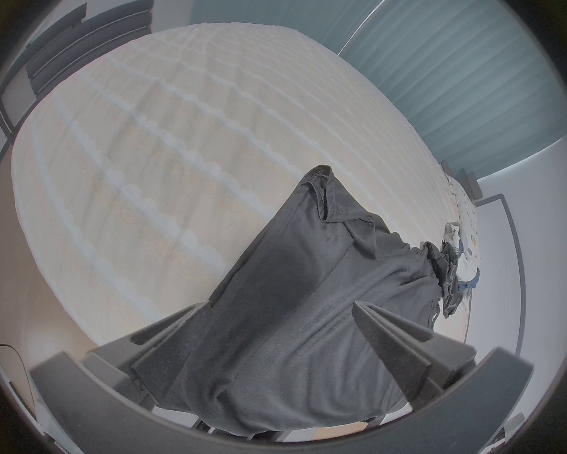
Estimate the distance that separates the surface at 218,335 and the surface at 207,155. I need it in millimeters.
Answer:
191
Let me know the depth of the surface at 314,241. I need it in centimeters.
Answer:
17.5
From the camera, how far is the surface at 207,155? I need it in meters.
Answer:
0.163
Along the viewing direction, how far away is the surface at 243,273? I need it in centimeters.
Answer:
14.2
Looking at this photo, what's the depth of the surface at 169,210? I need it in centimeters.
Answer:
13.4
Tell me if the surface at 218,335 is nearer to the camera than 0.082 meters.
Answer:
No
